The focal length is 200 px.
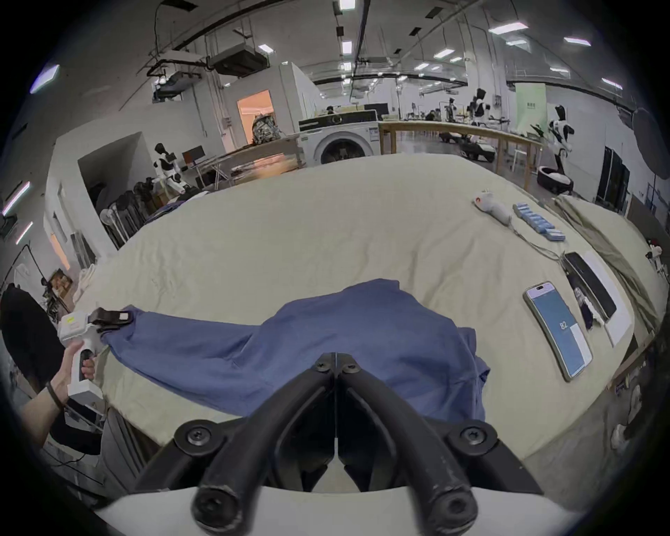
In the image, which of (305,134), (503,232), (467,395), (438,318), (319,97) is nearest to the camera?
(467,395)

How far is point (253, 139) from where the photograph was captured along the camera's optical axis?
4.996 feet

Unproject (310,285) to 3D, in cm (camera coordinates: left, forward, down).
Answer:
(3.8, 30.7, 2.7)

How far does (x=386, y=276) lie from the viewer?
29.3 centimetres

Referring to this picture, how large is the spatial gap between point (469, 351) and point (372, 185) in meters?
0.551

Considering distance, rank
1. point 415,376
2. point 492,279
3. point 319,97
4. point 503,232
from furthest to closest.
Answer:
point 319,97 > point 503,232 > point 492,279 > point 415,376

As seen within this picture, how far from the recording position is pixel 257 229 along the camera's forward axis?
19.16 inches

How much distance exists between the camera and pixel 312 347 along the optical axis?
0.187 meters

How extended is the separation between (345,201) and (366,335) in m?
0.411

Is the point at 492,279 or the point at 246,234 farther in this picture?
the point at 246,234

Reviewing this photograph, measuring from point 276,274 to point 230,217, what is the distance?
1.330 feet

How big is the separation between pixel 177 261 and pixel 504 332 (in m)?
0.724

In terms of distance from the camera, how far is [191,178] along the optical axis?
431.2cm

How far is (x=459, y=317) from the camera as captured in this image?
8.45 inches

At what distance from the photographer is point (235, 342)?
0.223 metres

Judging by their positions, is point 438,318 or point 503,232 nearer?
point 438,318

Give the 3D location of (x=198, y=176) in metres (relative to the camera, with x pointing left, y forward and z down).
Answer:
(3.877, 4.363, -2.599)

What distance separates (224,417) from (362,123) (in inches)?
64.68

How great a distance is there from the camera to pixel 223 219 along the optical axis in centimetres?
60.6

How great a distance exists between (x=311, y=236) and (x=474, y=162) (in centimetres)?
434.3

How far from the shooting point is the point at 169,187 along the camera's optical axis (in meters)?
3.637

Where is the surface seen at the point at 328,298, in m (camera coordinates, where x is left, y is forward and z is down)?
(0.008, 0.259, 0.040)

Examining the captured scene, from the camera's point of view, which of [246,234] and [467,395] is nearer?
[467,395]
